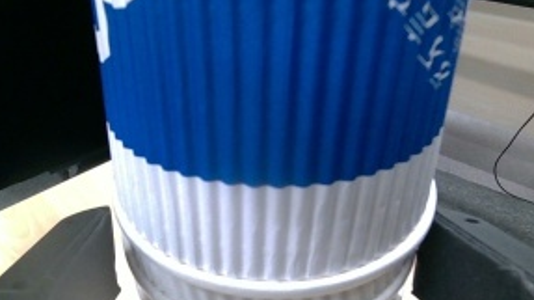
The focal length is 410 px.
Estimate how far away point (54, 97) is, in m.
0.78
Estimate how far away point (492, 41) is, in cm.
133.7
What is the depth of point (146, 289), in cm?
7.7
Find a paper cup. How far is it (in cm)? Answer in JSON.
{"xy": [276, 81], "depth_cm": 4.8}
